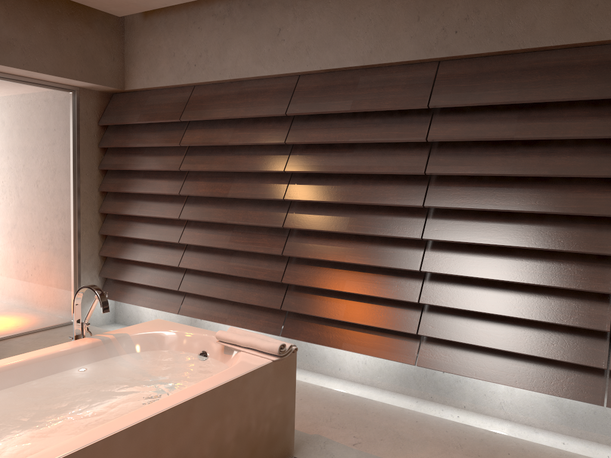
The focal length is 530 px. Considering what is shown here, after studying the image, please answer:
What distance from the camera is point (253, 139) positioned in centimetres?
370

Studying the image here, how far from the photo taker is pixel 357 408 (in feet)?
9.80

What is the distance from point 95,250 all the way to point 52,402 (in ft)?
9.39

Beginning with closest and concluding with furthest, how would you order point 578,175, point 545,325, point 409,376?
point 578,175
point 545,325
point 409,376

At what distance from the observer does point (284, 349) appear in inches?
89.4

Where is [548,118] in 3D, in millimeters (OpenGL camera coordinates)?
(1254, 572, -2736)

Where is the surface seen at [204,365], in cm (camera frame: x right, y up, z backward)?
(-46, -62, -241)

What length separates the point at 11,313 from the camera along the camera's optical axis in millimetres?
4085

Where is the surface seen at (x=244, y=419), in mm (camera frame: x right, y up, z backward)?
(-243, -758, -2103)

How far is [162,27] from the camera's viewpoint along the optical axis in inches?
165

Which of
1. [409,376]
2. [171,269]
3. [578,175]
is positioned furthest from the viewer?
[171,269]

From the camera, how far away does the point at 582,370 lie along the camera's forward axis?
2735mm

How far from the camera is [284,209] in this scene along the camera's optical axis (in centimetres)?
366

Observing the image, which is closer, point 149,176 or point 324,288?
point 324,288

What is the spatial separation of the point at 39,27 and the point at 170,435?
3.31 meters

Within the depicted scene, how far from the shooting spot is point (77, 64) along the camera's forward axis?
13.4 ft

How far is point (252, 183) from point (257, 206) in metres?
0.17

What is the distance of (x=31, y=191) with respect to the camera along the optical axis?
13.6ft

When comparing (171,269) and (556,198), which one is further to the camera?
(171,269)

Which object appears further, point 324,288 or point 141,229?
point 141,229

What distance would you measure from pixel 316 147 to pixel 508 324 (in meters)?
1.62

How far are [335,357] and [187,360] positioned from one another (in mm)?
1419

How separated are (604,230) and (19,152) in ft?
13.1
